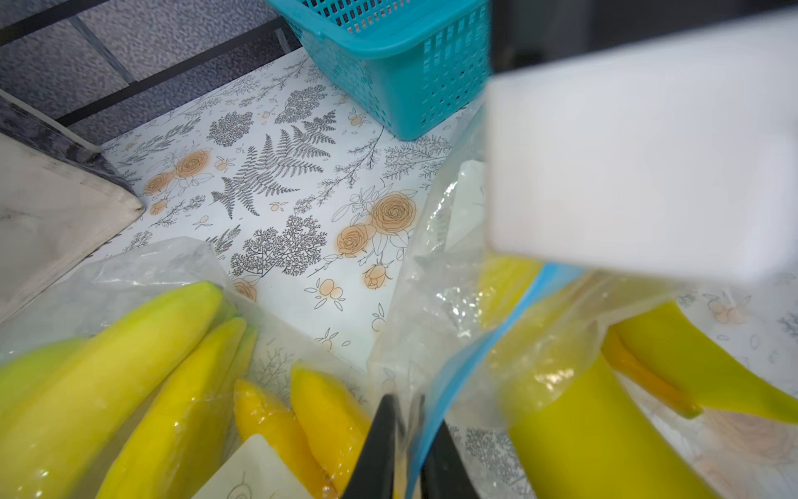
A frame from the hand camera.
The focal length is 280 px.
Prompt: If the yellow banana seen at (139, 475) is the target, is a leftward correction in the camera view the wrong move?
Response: no

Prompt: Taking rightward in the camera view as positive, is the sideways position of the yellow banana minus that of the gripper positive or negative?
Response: negative

